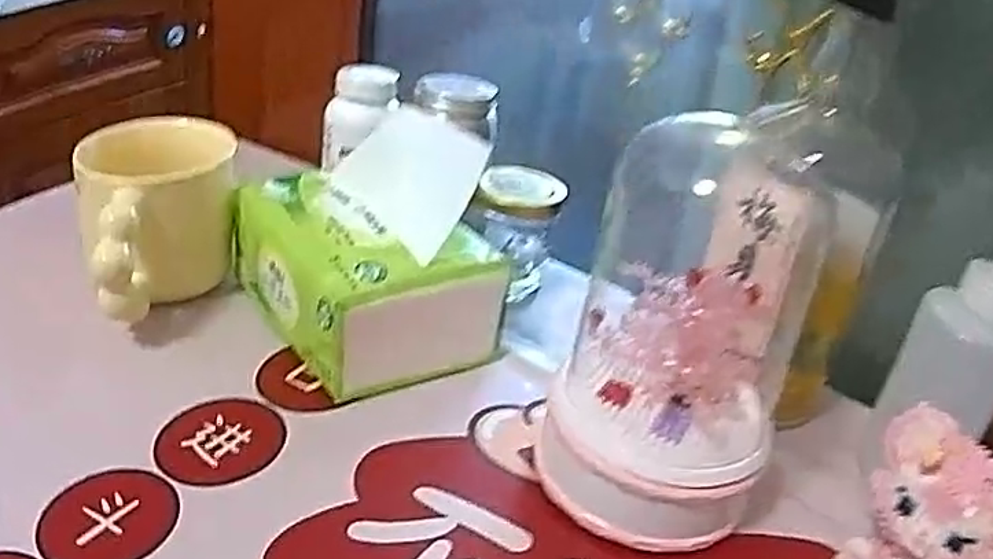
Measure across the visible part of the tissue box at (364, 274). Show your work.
Physical span ≈ 12.3 cm
Edge pixels: (259, 303), (485, 242)
Span in pixels = sqrt((485 - 259)^2 + (303 - 242)^2) = 234 px
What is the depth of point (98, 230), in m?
0.420
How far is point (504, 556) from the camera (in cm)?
34.3
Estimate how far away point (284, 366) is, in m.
0.433
